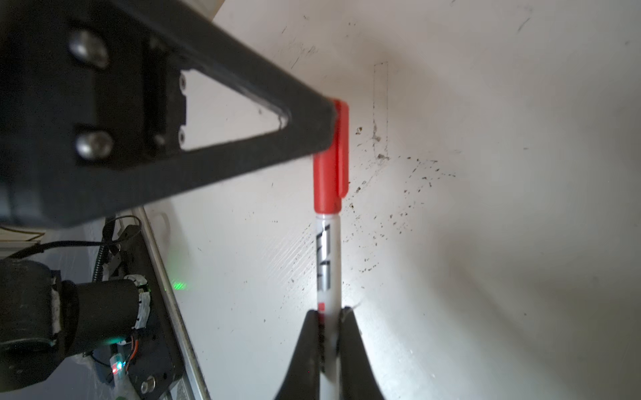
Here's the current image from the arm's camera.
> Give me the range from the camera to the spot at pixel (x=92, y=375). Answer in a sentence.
From the lens, the spot at pixel (x=92, y=375) is about 279 millimeters away.
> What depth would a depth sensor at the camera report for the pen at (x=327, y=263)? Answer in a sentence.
Measured from the camera, the pen at (x=327, y=263) is 89 millimeters away.
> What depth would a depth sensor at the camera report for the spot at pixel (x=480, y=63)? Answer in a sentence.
The camera sees the spot at pixel (x=480, y=63) at a depth of 163 millimeters.
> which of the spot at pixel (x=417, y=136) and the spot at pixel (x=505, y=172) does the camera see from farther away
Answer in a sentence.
Of the spot at pixel (x=417, y=136) and the spot at pixel (x=505, y=172), the one farther from the camera is the spot at pixel (x=417, y=136).
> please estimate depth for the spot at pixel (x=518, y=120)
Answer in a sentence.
The camera's distance to the spot at pixel (x=518, y=120) comes out to 147 millimeters.
